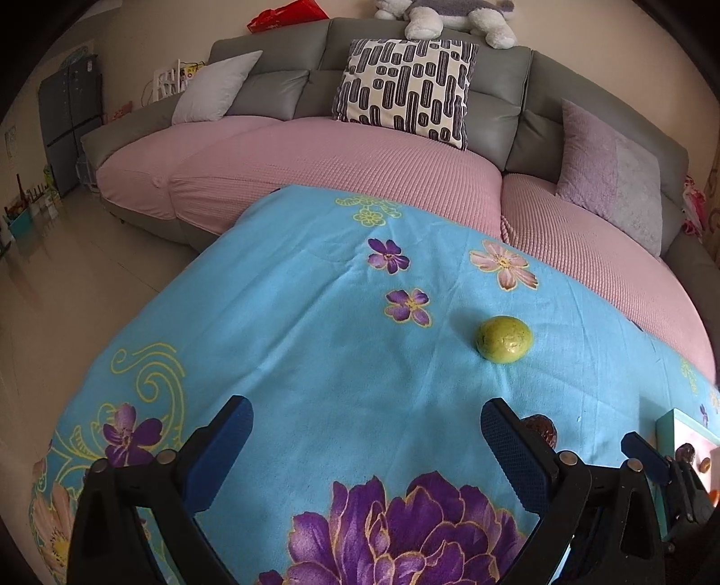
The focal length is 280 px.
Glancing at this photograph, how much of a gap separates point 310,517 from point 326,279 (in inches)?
7.14

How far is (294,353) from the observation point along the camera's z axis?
187 mm

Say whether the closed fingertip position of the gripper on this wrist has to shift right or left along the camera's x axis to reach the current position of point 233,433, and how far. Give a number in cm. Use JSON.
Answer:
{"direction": "left", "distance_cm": 4.9}

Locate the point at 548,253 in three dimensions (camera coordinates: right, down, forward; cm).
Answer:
(29.1, -10.2, 35.9)

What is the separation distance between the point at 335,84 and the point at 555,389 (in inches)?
41.76

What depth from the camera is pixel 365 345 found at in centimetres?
19.9

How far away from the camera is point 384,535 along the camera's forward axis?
118 millimetres

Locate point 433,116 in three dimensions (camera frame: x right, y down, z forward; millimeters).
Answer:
(178, -523, 564)

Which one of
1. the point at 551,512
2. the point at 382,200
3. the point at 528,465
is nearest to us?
the point at 551,512

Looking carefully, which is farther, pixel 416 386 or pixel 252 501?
pixel 416 386

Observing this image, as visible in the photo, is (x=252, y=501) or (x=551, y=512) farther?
(x=252, y=501)

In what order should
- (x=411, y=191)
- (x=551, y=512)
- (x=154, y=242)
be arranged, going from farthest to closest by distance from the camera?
(x=154, y=242)
(x=411, y=191)
(x=551, y=512)

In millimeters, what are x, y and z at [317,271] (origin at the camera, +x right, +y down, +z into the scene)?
(-42, -40, 237)

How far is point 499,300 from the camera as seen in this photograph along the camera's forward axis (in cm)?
24.6

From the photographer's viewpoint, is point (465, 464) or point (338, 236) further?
point (338, 236)

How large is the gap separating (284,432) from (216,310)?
0.111 m

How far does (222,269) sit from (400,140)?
1.804ft

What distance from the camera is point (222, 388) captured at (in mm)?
159

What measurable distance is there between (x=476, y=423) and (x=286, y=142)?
61.7cm

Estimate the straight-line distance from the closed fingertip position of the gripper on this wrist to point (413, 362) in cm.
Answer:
7.3

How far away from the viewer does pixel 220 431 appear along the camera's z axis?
0.258 feet

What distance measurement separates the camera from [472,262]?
274 mm

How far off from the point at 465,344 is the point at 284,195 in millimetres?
286

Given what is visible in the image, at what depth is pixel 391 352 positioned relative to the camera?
7.78 inches

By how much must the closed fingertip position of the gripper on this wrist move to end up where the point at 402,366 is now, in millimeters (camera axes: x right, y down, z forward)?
(27, 0, 61)

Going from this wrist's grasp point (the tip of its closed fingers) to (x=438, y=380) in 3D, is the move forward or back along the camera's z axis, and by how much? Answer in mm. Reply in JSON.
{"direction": "forward", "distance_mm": 58}

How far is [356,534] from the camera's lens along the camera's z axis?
0.384 ft
